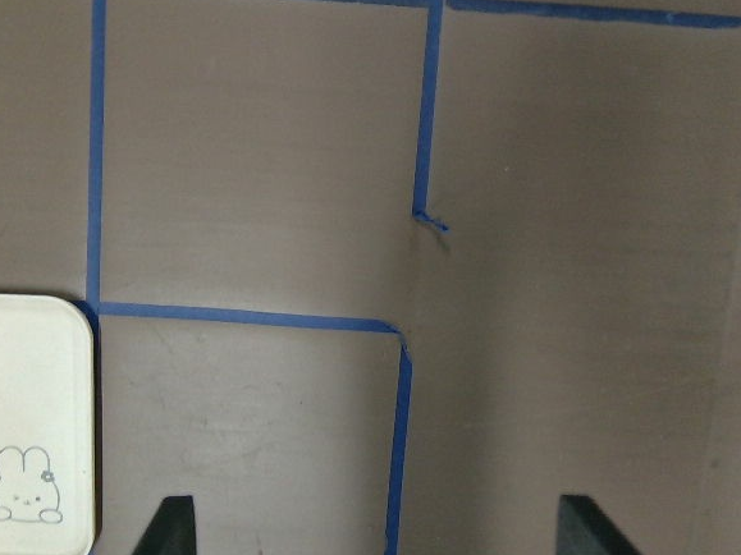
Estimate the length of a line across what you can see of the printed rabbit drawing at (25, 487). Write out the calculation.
Real size ≈ 5.9 cm
Opposite edges: (24, 521), (28, 449)
Apparent size = √((28 - 24)² + (521 - 449)²) = 72 px
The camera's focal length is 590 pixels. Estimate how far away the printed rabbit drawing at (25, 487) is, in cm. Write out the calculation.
Distance from the camera = focal length · real size / apparent size = 590 · 5.9 / 72 = 48.3 cm
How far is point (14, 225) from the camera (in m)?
0.45
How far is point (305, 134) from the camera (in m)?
0.43
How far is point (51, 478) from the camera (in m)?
0.47
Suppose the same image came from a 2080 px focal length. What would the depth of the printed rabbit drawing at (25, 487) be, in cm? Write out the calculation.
Distance from the camera = focal length · real size / apparent size = 2080 · 5.9 / 72 = 170.4 cm
